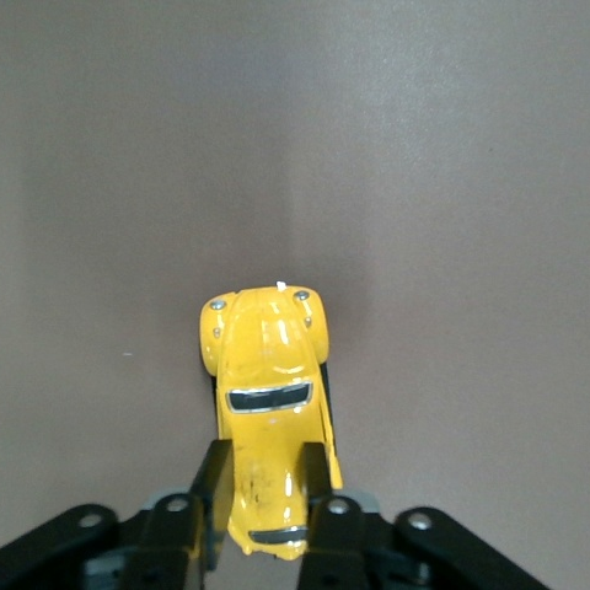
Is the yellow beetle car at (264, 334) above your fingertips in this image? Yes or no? Yes
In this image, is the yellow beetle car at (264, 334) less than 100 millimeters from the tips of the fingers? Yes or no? Yes
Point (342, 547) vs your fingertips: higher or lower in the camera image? Lower
